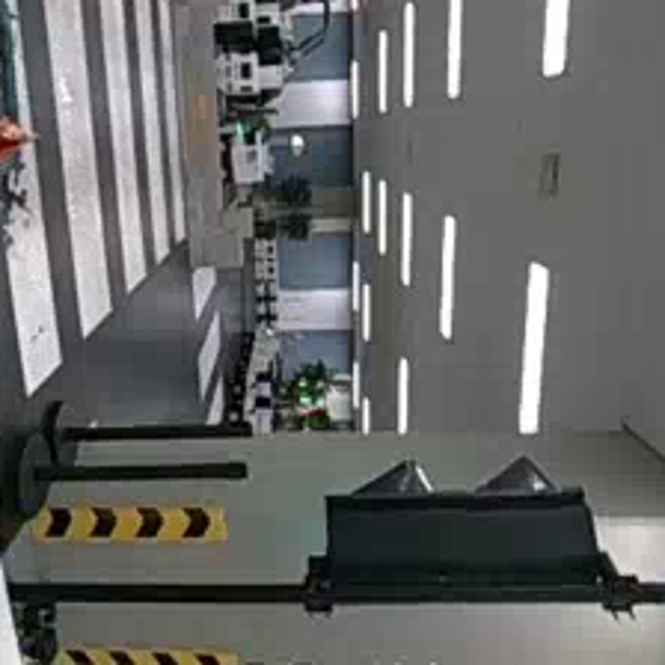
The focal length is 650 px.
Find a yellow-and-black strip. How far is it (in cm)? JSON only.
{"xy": [167, 523], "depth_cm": 254.5}
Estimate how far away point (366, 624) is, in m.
2.603
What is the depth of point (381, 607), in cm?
258.8
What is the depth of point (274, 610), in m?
2.619
